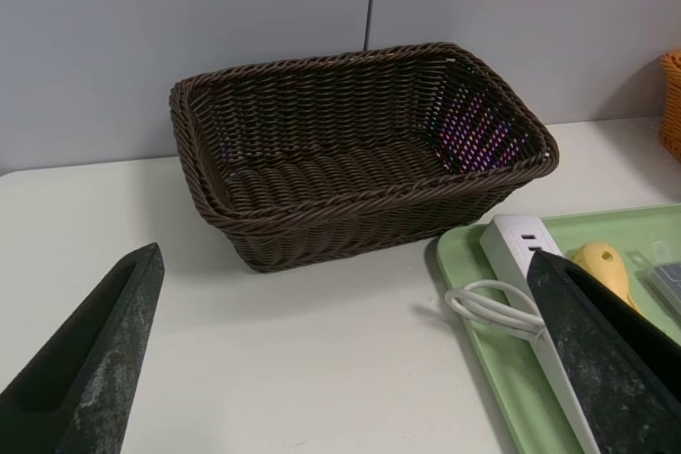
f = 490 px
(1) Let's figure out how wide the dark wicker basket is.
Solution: 0.190 m
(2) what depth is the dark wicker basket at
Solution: 0.528 m
